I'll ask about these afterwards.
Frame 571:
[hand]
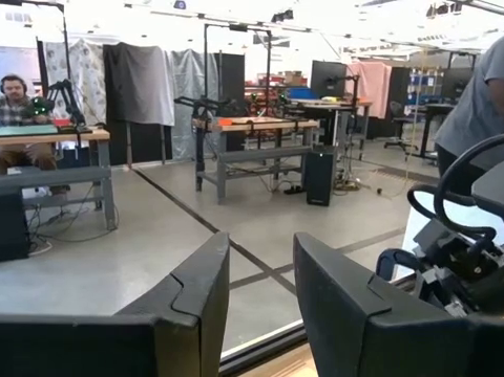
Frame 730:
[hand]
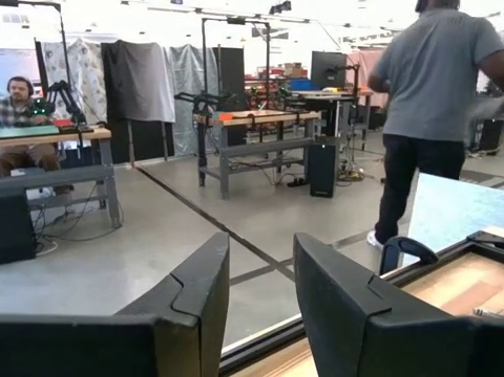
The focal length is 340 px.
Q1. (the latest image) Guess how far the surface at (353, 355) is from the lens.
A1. 7 centimeters

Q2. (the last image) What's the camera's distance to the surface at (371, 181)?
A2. 429 centimeters

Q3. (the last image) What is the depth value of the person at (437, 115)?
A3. 181 centimeters

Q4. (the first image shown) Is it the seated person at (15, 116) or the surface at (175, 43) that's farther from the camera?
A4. the surface at (175, 43)

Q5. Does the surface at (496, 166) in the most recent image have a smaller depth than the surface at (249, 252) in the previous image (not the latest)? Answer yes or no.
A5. no

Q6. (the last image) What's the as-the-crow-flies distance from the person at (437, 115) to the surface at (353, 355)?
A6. 202 centimeters

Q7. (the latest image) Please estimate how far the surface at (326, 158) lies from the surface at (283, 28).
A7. 238 centimeters

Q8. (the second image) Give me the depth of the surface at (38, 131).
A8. 239 centimeters

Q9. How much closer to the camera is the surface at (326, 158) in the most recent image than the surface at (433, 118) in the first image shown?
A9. 166 centimeters

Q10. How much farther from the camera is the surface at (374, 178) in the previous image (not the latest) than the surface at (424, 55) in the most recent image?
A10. 306 centimeters

